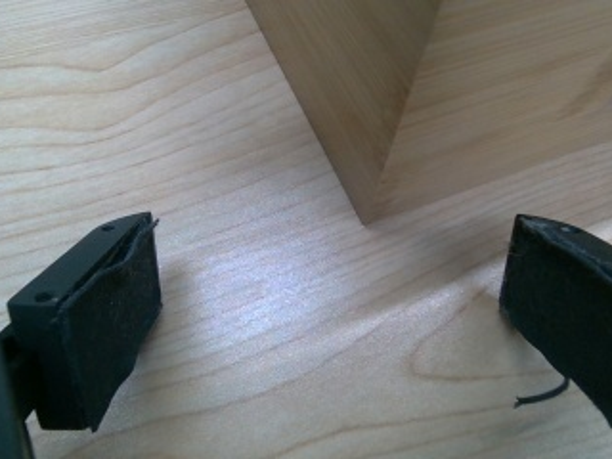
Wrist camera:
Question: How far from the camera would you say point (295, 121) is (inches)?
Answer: The depth is 4.9 inches.

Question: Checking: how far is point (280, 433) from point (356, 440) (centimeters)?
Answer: About 1.6 centimeters apart.

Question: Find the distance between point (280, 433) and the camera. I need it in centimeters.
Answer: The camera is 8.8 centimeters from point (280, 433).

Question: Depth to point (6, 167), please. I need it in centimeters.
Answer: It's 11.4 centimeters away.

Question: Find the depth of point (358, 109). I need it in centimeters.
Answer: Roughly 8.7 centimeters from the viewpoint.

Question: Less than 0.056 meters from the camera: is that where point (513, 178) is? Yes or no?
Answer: no

